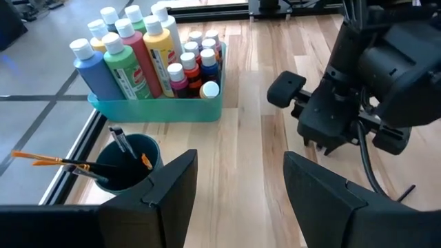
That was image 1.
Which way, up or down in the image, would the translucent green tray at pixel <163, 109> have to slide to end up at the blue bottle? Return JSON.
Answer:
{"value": "up"}
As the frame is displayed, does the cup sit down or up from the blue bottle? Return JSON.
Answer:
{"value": "down"}
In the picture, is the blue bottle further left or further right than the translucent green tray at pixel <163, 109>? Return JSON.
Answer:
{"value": "left"}
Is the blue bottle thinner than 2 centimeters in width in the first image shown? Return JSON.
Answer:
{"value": false}
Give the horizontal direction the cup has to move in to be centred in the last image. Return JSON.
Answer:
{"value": "right"}
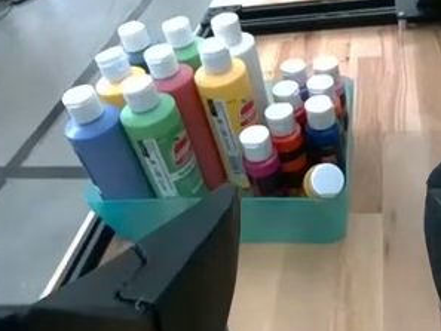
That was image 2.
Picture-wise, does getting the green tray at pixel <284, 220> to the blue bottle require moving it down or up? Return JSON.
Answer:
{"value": "up"}
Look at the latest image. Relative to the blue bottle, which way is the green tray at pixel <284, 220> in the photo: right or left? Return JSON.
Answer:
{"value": "right"}
